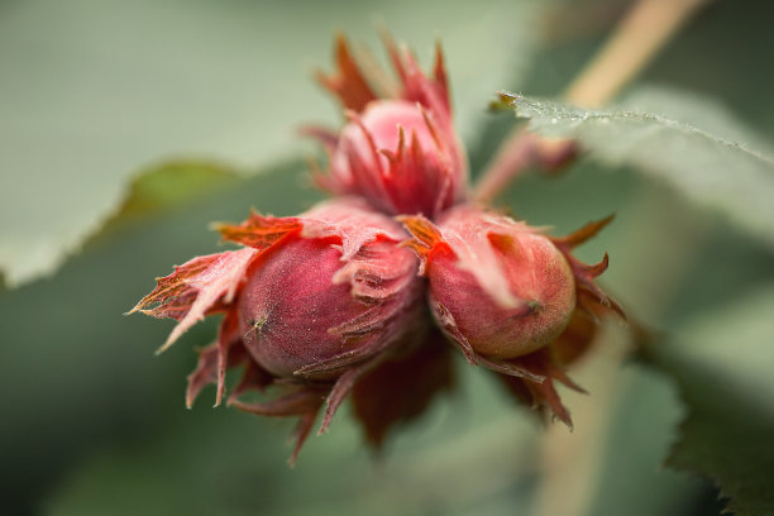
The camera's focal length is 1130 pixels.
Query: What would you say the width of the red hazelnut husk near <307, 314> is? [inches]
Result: 1.0 in
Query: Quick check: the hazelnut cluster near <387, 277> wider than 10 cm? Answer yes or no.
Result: no
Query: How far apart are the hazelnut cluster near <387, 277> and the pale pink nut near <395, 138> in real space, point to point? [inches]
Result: 0.9 in
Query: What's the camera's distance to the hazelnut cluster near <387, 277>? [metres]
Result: 0.114 m
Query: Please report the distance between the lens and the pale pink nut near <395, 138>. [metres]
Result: 0.131 m
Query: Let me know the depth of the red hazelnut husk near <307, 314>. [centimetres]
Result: 11.1 cm
